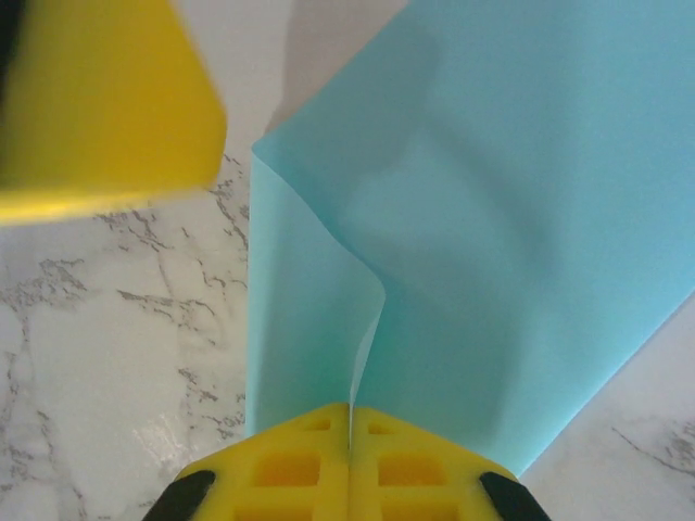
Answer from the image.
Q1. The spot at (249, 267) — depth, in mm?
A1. 110mm

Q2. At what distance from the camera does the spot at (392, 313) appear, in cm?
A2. 10.0cm

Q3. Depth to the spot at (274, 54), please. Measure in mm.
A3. 123mm

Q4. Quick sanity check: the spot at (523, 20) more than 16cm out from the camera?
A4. no

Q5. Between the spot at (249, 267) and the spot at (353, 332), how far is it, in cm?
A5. 3.2cm

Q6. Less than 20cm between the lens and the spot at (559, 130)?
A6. yes

